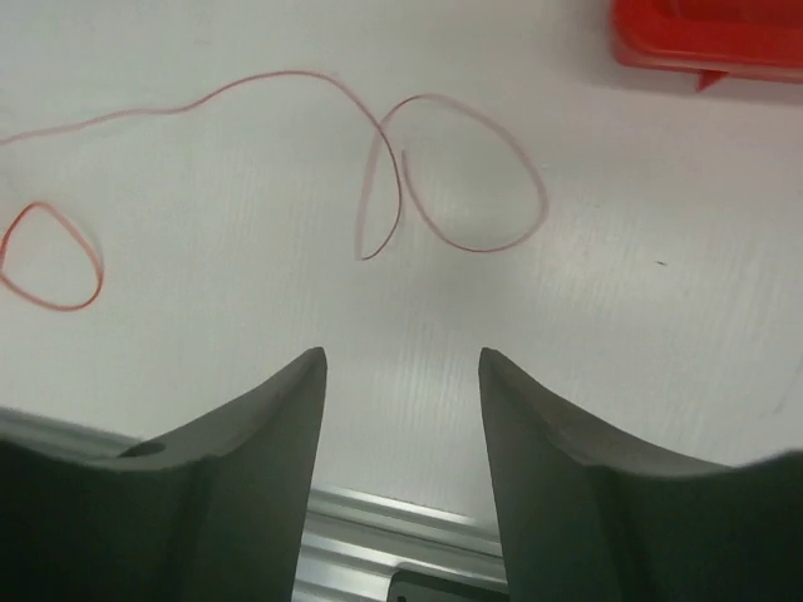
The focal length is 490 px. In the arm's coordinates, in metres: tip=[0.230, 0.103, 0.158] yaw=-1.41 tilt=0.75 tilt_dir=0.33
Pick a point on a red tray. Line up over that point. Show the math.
Red tray: pixel (703, 38)
Where the gripper would land: (443, 291)
Error right in the picture: about 0.106 m
Error up in the picture: about 0.110 m
Picture right, in the arm's axes = (cos(yaw), sin(yaw)) = (cos(-1.41), sin(-1.41)) = (0.160, -0.987)
Picture up, in the arm's axes = (-sin(yaw), cos(yaw)) = (0.987, 0.160)
Move = error right * picture right + error up * picture up = 0.106 * (0.160, -0.987) + 0.110 * (0.987, 0.160) = (0.126, -0.087) m
New position = tip + move = (0.230, 0.103) + (0.126, -0.087) = (0.356, 0.016) m
Distance to move = sqrt(0.126^2 + (-0.087)^2) = 0.153 m
Lined up already (within 0.02 m)? 0.153 >= 0.02, so no
